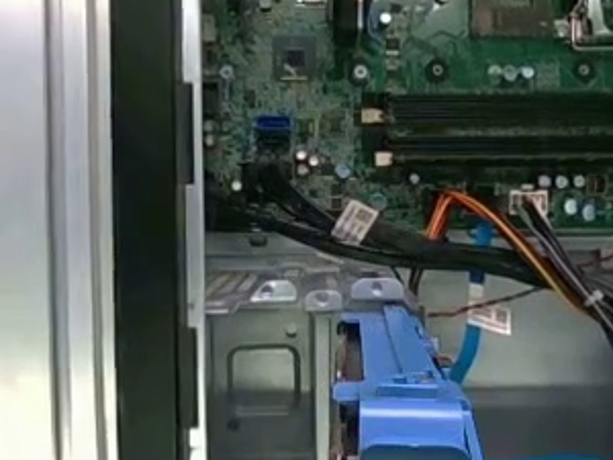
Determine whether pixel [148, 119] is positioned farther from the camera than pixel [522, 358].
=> Nope.
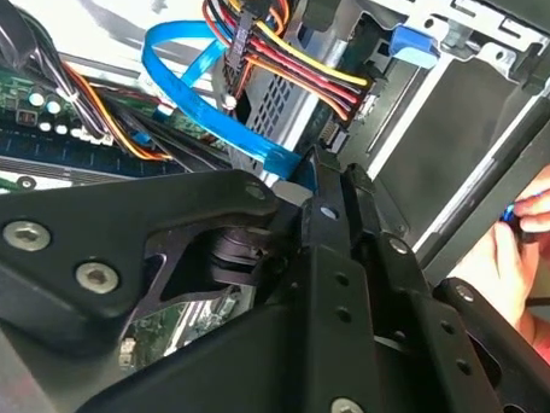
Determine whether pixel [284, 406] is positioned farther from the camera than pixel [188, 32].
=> Nope.
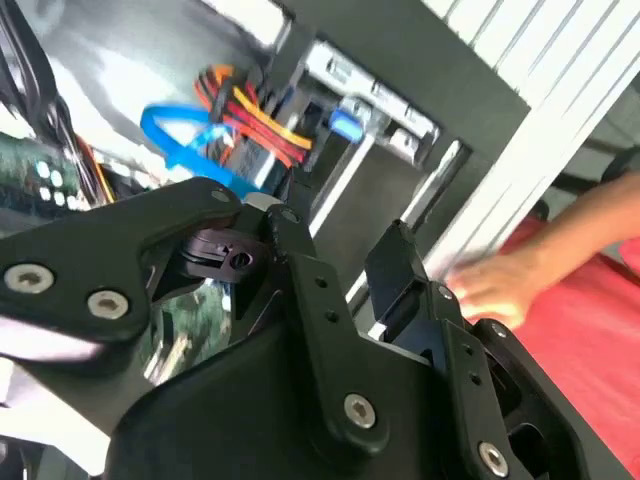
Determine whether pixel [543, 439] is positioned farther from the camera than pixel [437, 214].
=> Nope.
